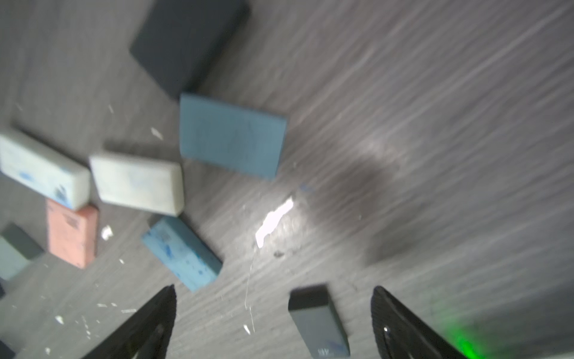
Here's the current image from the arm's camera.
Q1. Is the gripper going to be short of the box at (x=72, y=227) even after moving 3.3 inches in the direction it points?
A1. No

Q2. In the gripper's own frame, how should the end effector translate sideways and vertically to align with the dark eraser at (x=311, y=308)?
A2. 0.8 inches right, 1.0 inches down

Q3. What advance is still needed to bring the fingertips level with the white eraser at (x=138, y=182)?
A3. 1.1 inches

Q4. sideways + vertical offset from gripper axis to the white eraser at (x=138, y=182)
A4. 2.8 inches left, 1.6 inches up

